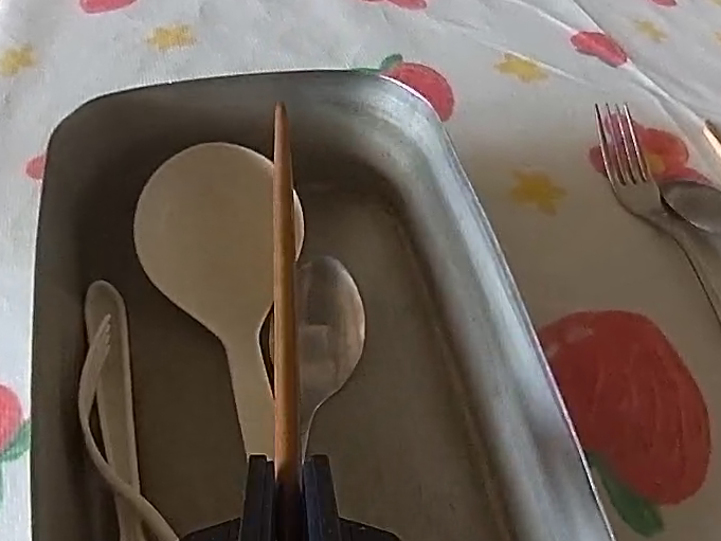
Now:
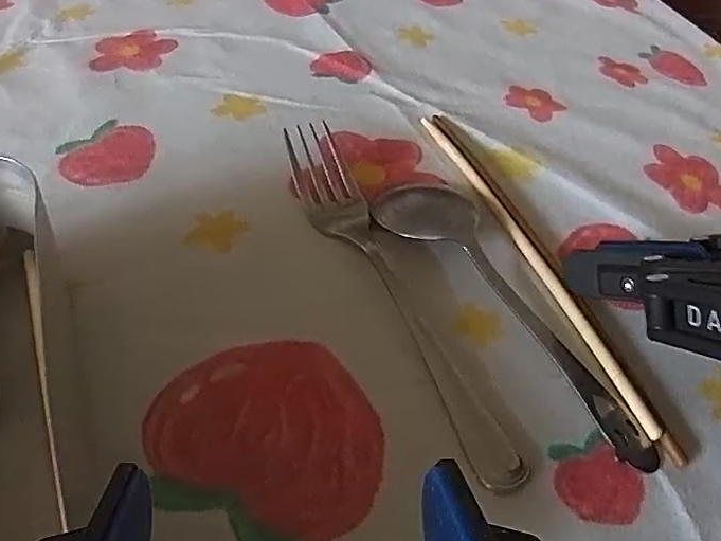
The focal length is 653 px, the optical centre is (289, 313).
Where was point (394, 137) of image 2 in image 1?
[661, 128]
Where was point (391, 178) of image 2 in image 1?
[668, 169]
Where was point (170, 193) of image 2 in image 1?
[480, 144]
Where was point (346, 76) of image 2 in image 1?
[606, 59]
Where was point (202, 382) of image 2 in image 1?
[559, 343]
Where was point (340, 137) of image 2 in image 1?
[630, 119]
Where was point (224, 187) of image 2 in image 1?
[532, 148]
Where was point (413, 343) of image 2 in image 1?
[715, 329]
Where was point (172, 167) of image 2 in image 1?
[473, 117]
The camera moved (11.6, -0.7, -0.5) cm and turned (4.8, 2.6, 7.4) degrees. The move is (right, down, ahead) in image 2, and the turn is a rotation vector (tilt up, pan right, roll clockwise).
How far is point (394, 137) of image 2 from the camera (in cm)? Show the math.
Same point in image 1: (661, 128)
Lens distortion: too large to triangulate
Estimated depth ≈ 31.0 cm
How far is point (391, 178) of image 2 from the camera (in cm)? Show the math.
Same point in image 1: (668, 169)
Lens distortion: too large to triangulate
Estimated depth ≈ 29.0 cm
